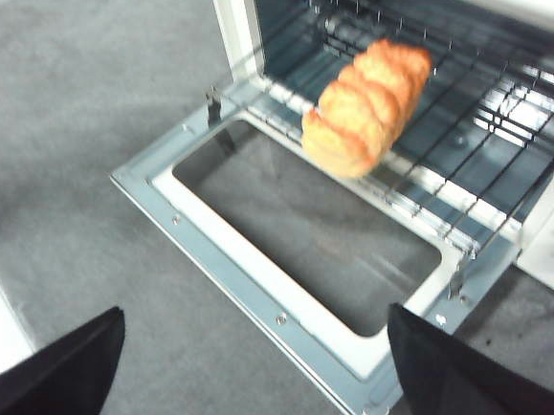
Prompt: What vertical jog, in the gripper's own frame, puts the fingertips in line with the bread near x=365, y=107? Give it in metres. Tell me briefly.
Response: The gripper should go 0.04 m up.

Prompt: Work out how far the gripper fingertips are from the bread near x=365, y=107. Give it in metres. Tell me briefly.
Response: It measures 0.20 m.

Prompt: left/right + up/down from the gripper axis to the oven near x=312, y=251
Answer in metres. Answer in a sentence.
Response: It's 0.05 m to the right and 0.09 m down in the gripper's frame.

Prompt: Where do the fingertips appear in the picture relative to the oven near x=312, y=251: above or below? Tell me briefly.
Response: In the picture, the fingertips are below the oven near x=312, y=251.

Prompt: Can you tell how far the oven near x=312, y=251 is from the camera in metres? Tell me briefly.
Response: About 0.36 m.

